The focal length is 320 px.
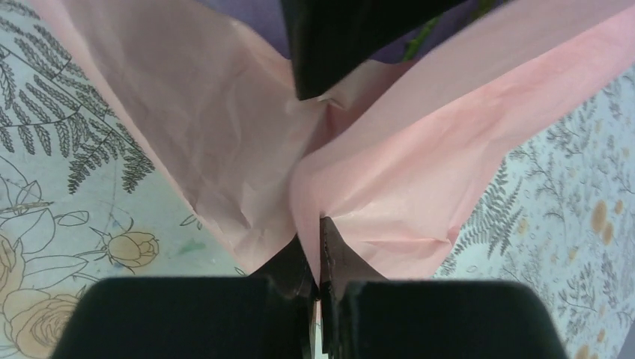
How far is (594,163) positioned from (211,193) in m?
0.41

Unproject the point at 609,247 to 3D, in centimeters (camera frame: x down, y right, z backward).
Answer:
(8.1, 36.2, -40.1)

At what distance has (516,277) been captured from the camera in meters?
0.30

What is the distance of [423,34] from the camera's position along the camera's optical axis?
0.19 metres

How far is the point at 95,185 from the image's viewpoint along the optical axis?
0.424ft

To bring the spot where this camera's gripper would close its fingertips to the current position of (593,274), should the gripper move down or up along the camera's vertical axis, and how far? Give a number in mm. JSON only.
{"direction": "down", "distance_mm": 92}

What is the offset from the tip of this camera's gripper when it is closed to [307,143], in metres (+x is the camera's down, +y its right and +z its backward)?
(-0.037, -0.006, -0.008)

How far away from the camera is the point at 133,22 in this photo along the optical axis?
12.7 cm

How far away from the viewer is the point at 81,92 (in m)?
0.12

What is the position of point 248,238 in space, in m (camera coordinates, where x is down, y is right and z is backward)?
(0.027, -0.035, -0.157)

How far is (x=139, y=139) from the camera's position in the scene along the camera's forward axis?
13.5 centimetres

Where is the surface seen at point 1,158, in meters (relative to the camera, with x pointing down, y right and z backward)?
(-0.009, -0.114, -0.114)

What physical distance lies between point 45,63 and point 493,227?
0.30 metres

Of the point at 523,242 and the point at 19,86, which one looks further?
the point at 523,242

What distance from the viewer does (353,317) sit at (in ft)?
0.11

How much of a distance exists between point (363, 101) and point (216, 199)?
0.297 feet

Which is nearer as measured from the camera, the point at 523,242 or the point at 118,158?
the point at 118,158

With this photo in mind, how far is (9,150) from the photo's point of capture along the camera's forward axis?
0.12 m

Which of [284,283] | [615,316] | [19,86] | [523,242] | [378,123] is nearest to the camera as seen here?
[284,283]

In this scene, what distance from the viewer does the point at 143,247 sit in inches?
5.54

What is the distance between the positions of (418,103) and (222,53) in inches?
3.89

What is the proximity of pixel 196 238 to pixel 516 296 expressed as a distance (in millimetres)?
143

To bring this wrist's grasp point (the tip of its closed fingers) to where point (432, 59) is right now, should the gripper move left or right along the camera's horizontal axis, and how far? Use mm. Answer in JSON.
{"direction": "right", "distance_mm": 58}

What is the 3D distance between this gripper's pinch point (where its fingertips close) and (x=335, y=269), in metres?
0.07

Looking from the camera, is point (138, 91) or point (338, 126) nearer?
point (138, 91)

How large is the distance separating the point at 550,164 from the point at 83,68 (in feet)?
1.18

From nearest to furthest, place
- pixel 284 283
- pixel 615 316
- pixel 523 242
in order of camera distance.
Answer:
1. pixel 284 283
2. pixel 523 242
3. pixel 615 316
